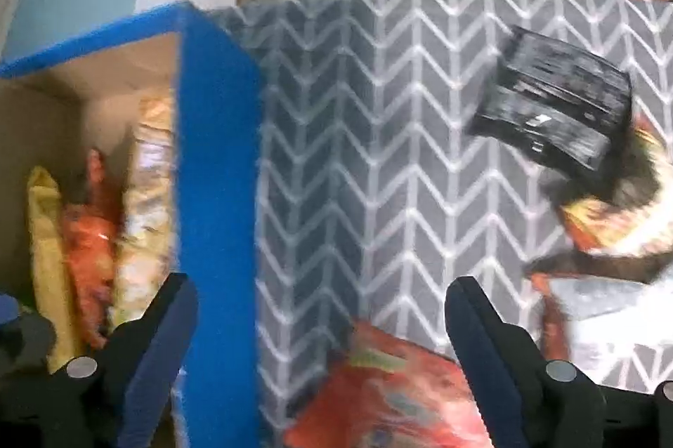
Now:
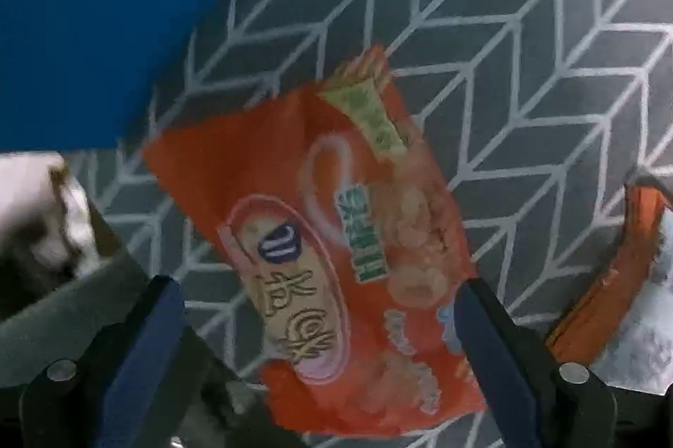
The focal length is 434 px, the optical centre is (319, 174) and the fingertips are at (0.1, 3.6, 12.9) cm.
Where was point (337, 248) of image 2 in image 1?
[406, 422]
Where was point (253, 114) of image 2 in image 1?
[326, 390]
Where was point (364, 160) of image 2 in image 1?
[388, 379]
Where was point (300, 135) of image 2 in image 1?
[353, 388]
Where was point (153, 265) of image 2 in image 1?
out of view
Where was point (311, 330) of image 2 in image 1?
out of view
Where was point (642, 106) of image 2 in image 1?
[504, 231]
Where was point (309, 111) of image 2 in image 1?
[349, 375]
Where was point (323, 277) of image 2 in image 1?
[410, 437]
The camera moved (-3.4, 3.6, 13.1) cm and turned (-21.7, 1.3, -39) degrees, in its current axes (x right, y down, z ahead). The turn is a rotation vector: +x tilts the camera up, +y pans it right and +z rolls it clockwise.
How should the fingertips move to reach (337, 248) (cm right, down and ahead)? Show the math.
In image 1: (406, 422)
Lens distortion: too large to triangulate
Depth ≈ 14.8 cm
Right of the camera = (x - centre x) · depth / focal length = (337 - 319) · 14.8 / 434 = 0.6 cm
Down from the camera = (y - centre y) · depth / focal length = (248 - 174) · 14.8 / 434 = 2.5 cm
Offset = (right, down, depth) - fingertips = (0.6, 2.5, 14.8) - (0.1, 3.6, 12.9) = (0.5, -1.1, 1.9) cm
Would closing now pinch that exact spot? no
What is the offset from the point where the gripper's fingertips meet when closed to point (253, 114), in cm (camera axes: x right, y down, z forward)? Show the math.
In image 1: (326, 390)
Lens distortion: too large to triangulate
Depth ≈ 15.2 cm
Right of the camera = (x - centre x) · depth / focal length = (253 - 319) · 15.2 / 434 = -2.3 cm
Down from the camera = (y - centre y) · depth / focal length = (114 - 174) · 15.2 / 434 = -2.1 cm
Offset = (right, down, depth) - fingertips = (-2.3, -2.1, 15.2) - (0.1, 3.6, 12.9) = (-2.4, -5.7, 2.3) cm
Would closing now pinch that exact spot? no
